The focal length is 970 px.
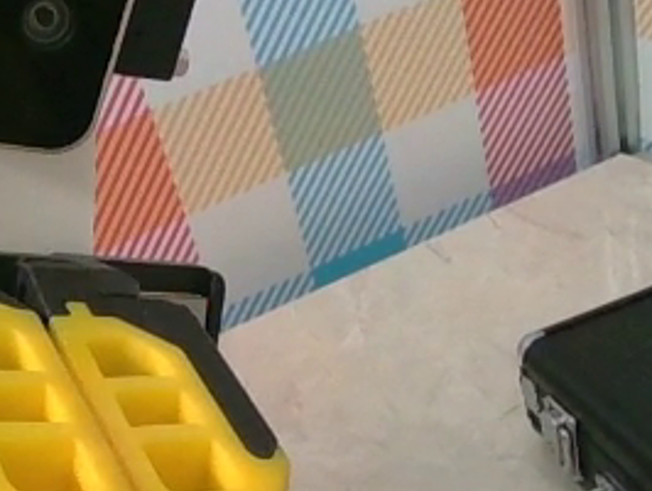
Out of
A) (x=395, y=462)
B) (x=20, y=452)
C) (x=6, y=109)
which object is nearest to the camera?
(x=20, y=452)

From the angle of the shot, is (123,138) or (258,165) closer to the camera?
(123,138)

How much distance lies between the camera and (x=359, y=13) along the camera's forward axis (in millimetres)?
764

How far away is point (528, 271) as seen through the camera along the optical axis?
0.709m

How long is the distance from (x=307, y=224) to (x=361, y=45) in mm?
145

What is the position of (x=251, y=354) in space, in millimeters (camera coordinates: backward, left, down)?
(-692, 54, 79)

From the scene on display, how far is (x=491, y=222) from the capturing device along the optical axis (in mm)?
786

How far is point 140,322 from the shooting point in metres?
0.146

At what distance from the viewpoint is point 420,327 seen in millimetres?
672

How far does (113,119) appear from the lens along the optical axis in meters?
0.703

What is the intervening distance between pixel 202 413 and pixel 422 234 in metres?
0.736

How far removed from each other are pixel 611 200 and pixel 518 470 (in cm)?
31.3

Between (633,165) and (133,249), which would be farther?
(633,165)

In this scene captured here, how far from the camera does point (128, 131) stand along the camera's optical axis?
2.332 ft

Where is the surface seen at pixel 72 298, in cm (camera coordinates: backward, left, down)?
(-14.5, 3.9, 0.8)

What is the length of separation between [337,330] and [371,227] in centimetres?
16.0

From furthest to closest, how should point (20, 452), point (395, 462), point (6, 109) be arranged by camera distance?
point (395, 462) > point (6, 109) > point (20, 452)

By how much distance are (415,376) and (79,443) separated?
52.1cm

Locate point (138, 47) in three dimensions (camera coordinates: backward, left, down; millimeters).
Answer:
(-161, 31, -32)

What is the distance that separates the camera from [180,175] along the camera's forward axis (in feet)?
2.440

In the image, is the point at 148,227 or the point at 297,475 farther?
the point at 148,227

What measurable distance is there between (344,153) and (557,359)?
1.122 ft

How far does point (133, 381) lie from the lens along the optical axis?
130 mm
